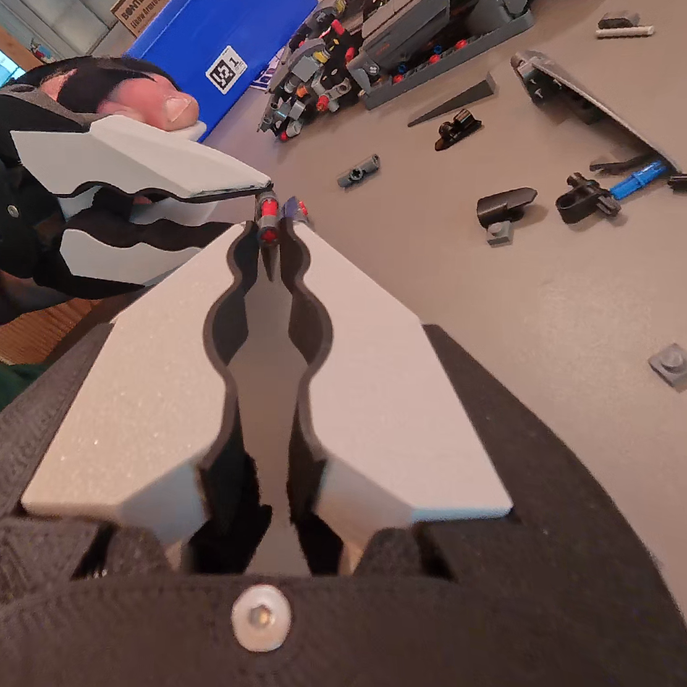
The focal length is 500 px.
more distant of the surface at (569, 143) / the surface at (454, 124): surface at (454, 124)
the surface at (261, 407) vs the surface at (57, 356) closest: surface at (261, 407)
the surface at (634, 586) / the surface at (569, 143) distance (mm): 182
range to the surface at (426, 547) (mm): 67
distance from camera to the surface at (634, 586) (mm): 66
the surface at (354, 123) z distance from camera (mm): 318
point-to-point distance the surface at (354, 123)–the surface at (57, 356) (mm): 497
